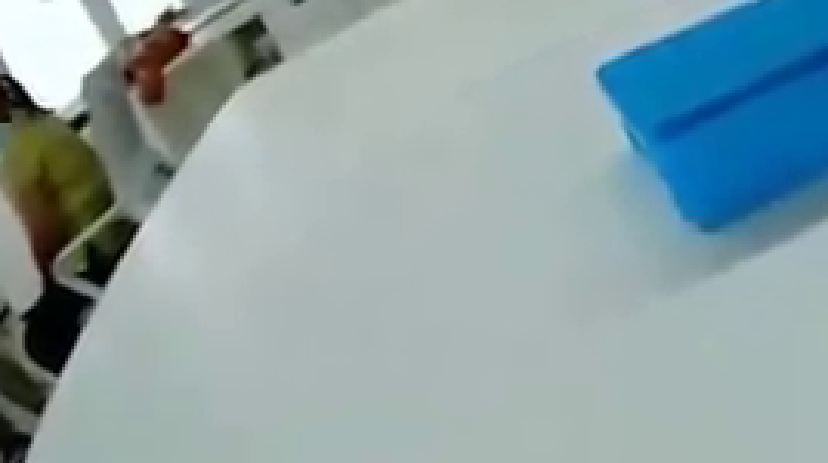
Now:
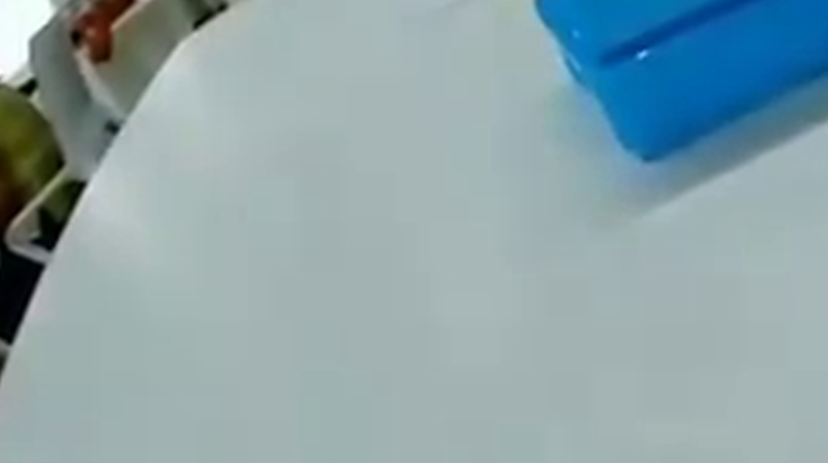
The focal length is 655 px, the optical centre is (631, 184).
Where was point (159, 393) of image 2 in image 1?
[215, 434]
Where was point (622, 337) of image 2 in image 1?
[679, 400]
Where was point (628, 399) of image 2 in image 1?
[684, 458]
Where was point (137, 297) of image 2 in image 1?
[194, 340]
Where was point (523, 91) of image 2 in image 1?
[583, 159]
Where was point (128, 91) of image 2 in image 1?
[180, 135]
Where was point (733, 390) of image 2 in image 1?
[785, 451]
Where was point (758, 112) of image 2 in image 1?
[811, 185]
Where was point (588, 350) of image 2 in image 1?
[647, 411]
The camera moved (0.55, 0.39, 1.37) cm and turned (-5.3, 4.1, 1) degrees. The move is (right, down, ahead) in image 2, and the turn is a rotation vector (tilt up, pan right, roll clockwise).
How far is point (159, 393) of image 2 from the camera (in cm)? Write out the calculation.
In image 1: (215, 434)
Lens distortion: too large to triangulate
Estimated depth ≈ 28.4 cm
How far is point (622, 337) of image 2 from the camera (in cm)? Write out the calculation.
In image 1: (679, 400)
Lens distortion: too large to triangulate
Estimated depth ≈ 23.3 cm
